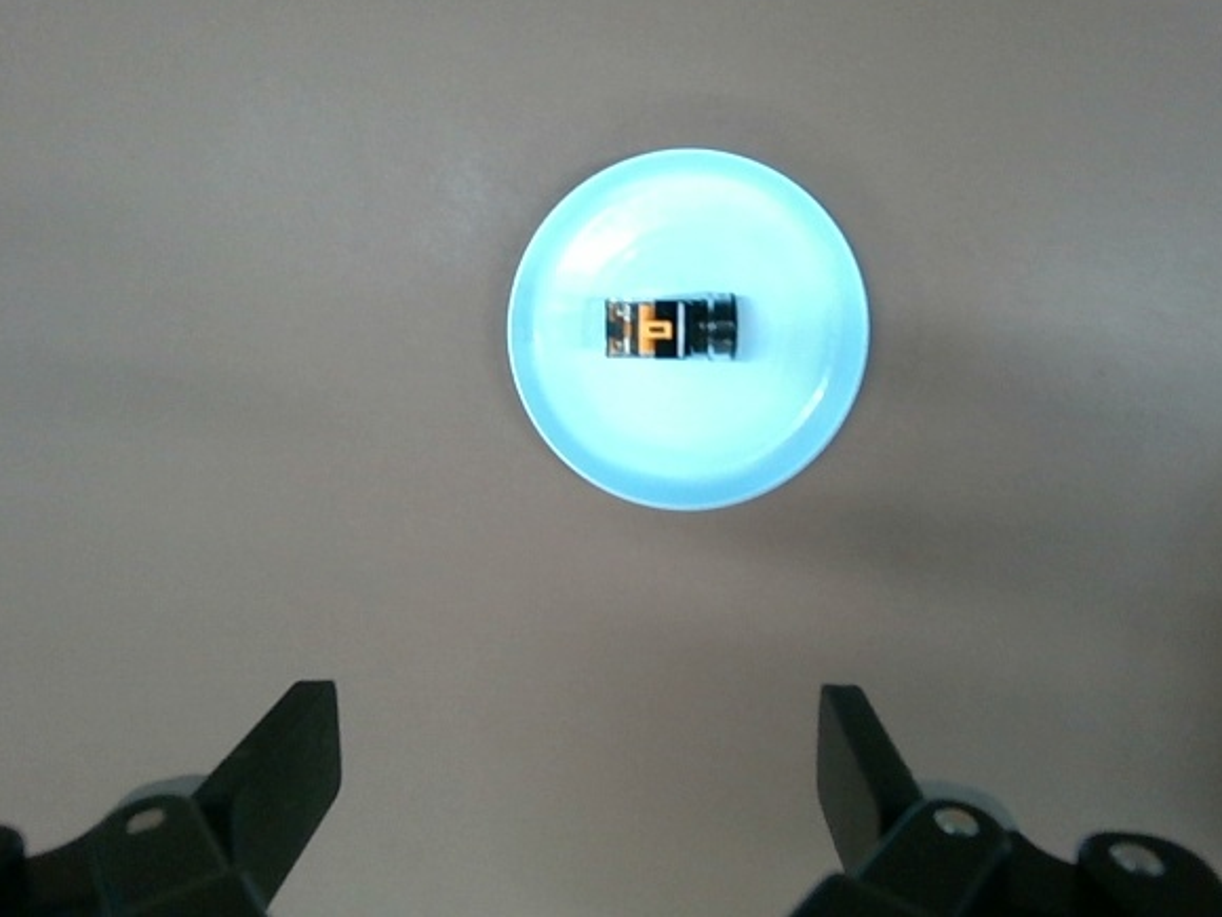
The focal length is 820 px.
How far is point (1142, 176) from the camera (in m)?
0.411
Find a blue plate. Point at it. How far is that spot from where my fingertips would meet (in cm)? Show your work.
Where the fingertips would meet: pixel (579, 729), depth: about 16.4 cm
Blue plate: pixel (692, 433), depth: about 44.4 cm
Forward = object depth - fingertip depth = 44.4 - 16.4 = 28.0 cm
Right of the fingertips: about 4.4 cm
Down from the fingertips: about -5.5 cm
Straight-line distance = sqrt(forward^2 + right^2 + down^2) = sqrt(28.0^2 + 4.4^2 + (-5.5)^2) = 28.9 cm
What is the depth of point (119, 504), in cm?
48.2
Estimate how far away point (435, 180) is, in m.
0.437
